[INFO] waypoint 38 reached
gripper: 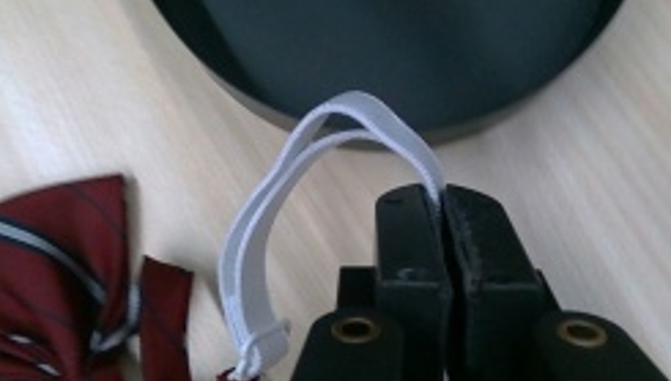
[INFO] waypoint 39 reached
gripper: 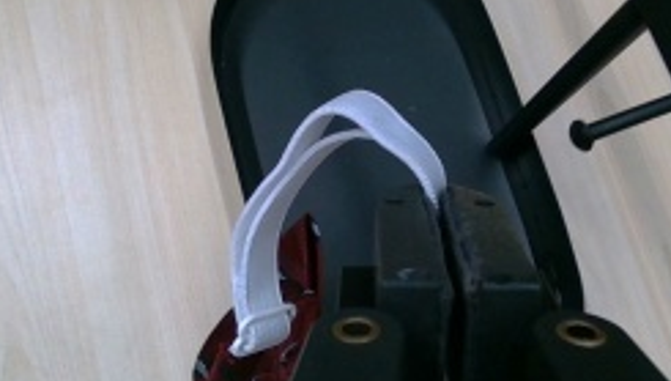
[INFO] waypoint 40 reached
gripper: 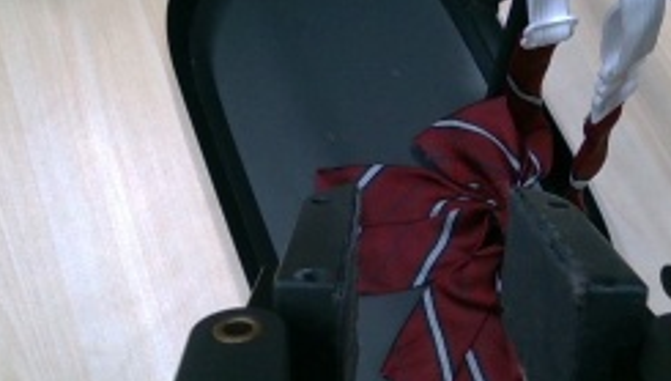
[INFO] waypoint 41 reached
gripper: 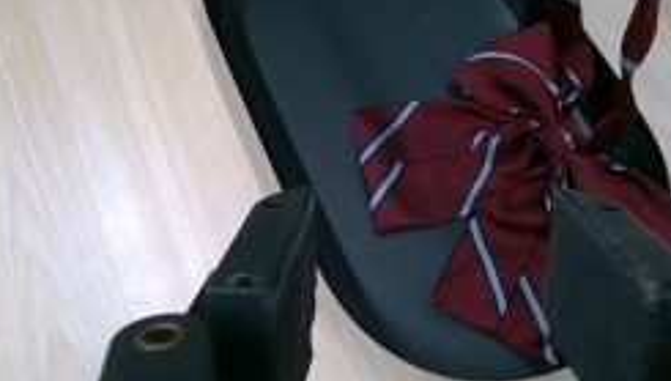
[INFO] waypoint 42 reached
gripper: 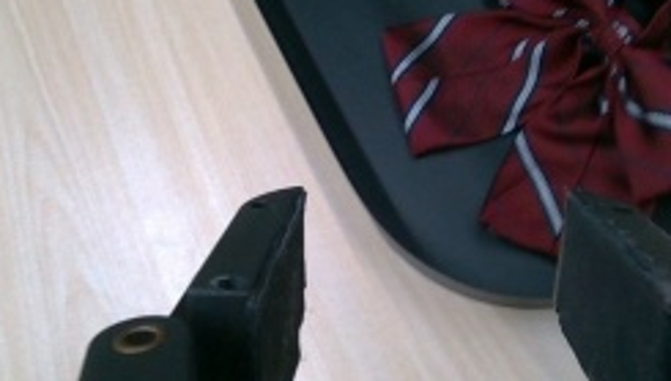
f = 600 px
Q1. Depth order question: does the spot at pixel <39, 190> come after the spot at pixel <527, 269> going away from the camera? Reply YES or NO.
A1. YES.

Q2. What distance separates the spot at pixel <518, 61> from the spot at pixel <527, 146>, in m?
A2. 0.040 meters.

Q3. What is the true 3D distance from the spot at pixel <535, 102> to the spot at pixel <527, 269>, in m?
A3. 0.071 meters.

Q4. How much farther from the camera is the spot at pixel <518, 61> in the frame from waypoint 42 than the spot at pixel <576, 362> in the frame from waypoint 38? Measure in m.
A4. 0.191 meters.

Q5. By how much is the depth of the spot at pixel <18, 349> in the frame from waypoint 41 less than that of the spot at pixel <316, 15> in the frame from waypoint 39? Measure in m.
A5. 0.063 meters.

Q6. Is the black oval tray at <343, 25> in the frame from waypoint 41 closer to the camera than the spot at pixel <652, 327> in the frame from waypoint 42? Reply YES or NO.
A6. NO.

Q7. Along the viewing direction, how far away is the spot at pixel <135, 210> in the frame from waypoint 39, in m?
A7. 0.324 meters.

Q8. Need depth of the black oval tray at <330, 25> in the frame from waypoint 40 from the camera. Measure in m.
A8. 0.325 meters.

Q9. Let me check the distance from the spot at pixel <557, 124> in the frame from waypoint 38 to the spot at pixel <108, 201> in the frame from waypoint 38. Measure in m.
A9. 0.142 meters.

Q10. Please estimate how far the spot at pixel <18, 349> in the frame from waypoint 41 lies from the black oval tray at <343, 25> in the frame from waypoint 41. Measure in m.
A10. 0.227 meters.

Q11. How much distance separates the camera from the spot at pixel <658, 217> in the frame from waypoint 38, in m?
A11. 0.184 meters.

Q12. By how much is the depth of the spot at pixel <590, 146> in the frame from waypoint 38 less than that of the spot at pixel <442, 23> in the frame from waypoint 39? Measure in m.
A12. 0.169 meters.

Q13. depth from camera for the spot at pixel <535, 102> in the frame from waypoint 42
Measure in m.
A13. 0.247 meters.

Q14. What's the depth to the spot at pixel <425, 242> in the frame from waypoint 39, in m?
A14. 0.087 meters.

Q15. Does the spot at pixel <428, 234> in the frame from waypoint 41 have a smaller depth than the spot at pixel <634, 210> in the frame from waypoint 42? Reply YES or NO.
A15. NO.

